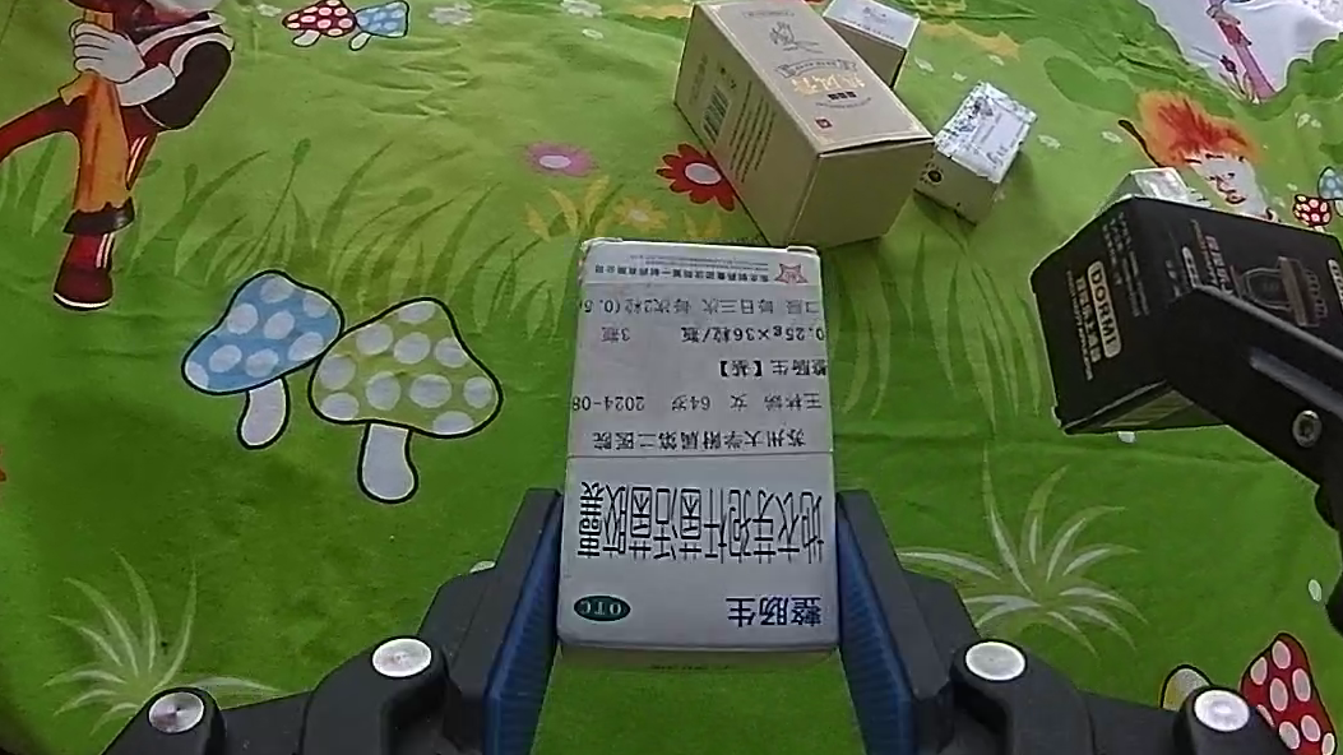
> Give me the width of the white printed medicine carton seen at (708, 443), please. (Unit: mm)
39 millimetres
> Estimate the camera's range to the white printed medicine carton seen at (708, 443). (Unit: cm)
11.5 centimetres
